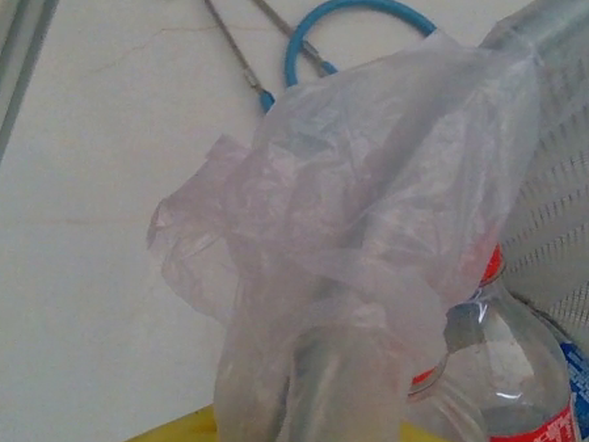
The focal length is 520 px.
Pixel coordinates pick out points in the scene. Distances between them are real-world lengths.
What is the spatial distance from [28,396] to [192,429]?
0.30 meters

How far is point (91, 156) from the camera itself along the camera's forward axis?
0.37 meters

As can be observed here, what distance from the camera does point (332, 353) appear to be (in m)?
0.07

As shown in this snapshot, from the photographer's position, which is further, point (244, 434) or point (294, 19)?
point (294, 19)

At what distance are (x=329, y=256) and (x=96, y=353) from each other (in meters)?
0.29

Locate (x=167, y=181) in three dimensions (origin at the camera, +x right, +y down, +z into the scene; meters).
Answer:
(-0.091, -0.028, 0.366)

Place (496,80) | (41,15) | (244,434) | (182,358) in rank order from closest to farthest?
(244,434), (496,80), (182,358), (41,15)

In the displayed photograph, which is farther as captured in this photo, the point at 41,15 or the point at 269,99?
the point at 41,15

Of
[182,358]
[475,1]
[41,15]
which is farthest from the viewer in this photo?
[475,1]

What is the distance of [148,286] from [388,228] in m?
0.29

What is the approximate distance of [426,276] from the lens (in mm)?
84

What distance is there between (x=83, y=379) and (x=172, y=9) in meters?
0.28

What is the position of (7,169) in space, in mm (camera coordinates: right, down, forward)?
(-206, -37, 358)

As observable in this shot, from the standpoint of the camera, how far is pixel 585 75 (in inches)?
4.82

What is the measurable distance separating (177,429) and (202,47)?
1.204ft

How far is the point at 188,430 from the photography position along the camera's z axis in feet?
0.24

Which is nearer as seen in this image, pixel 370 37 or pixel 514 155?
pixel 514 155

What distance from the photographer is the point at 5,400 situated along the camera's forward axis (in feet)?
1.04

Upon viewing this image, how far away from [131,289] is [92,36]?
202mm

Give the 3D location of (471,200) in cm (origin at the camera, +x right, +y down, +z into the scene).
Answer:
(3.1, -0.4, 9.4)

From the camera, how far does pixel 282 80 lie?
1.298 ft

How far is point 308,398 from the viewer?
0.06 meters

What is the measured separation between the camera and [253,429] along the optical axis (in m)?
0.07
